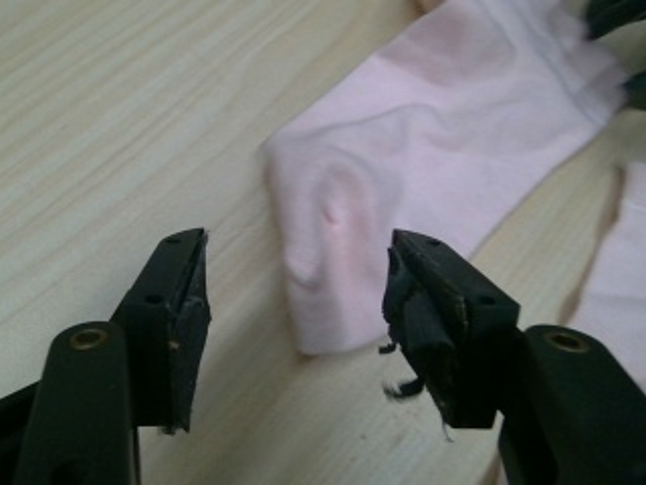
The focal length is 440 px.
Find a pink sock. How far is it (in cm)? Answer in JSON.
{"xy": [431, 140], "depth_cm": 15.7}
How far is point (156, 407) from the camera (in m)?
0.072
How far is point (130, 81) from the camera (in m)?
0.158
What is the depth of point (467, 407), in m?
0.074
